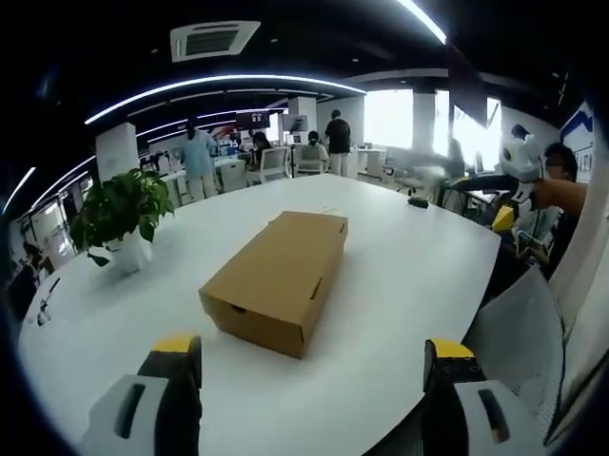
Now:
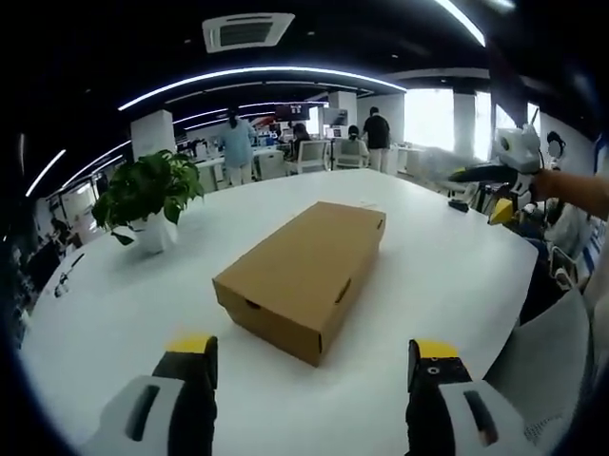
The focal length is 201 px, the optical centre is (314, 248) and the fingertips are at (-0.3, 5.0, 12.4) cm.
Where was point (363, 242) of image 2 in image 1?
[328, 246]
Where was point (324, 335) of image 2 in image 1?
[304, 328]
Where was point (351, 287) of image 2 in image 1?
[322, 285]
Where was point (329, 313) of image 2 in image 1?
[306, 308]
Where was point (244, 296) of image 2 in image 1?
[229, 302]
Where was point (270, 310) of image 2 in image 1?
[255, 311]
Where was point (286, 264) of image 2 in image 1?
[262, 272]
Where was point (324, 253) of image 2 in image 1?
[294, 259]
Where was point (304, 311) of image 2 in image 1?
[284, 309]
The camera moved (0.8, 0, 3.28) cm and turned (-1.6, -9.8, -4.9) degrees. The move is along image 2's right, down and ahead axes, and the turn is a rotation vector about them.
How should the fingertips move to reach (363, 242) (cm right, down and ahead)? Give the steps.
Same point in image 1: (328, 246)
Lens distortion: small
With the camera's turn undone = (328, 246) rotated by (1.6, 9.8, 4.9) degrees = (364, 243)
Shift in x = 364 - 363 = 1 px, too small to triangulate
Estimated depth ≈ 29.3 cm
Right of the camera ≈ 7.3 cm
Down from the camera ≈ -0.8 cm
Offset = (right, down, depth) - fingertips = (7.3, -0.8, 29.3) - (-0.3, 5.0, 12.4) = (7.6, -5.8, 16.9) cm
Would closing now pinch that exact spot? no
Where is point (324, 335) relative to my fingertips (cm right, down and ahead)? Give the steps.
Same point in image 1: (304, 328)
Lens distortion: small
With the camera's turn undone = (304, 328) rotated by (1.6, 9.8, 4.9) degrees = (332, 322)
Shift in y = 322 - 335 = -13 px
Pixels from centre = 322 - 248 = 74 px
Depth = (focal length * move down - pixels from centre * move ahead) / shift = (201 * 0 - 74 * 3.28) / (-13) = (0 - 242.72) / (-13) = -242.72 / (-13) = 18.7 cm
Right of the camera ≈ 1.0 cm
Down from the camera ≈ 8.8 cm
Offset = (right, down, depth) - fingertips = (1.0, 8.8, 18.7) - (-0.3, 5.0, 12.4) = (1.3, 3.8, 6.3) cm
Would closing now pinch that exact spot? no
